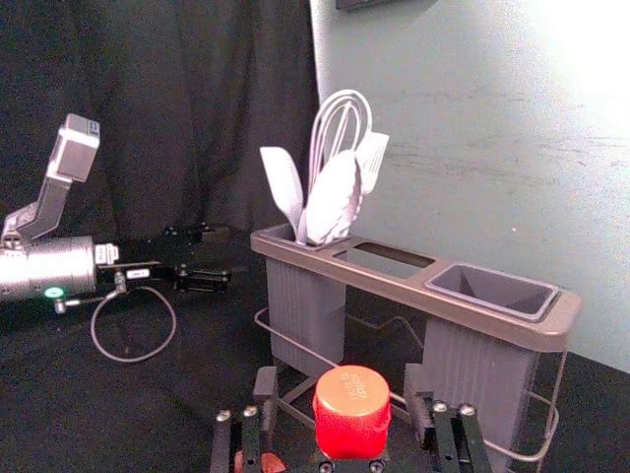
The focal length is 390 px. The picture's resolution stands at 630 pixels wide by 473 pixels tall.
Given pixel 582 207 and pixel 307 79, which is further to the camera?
pixel 307 79

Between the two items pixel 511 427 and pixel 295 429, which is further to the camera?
pixel 295 429

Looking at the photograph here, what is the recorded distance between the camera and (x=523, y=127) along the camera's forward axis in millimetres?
683

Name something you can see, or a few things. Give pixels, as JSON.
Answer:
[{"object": "red cap", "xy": [352, 411]}]

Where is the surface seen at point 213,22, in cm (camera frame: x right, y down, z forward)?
(-21.2, -45.3, 80.9)

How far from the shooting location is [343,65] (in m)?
0.92

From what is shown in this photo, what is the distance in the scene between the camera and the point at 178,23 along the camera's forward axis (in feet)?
2.54

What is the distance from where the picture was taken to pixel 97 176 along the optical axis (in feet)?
2.51

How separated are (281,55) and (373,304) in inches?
25.16

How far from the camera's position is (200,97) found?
83.8 centimetres

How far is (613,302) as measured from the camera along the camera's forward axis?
2.131ft

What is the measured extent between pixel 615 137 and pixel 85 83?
2.983 feet

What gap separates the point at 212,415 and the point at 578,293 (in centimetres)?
65.8

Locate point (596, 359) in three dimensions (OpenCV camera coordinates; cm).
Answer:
(50.6, 21.9, 68.9)

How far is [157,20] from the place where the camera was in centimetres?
75.2

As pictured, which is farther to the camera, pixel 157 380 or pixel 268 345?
pixel 268 345

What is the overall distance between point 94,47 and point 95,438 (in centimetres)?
68.1

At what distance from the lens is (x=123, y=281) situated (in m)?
0.39
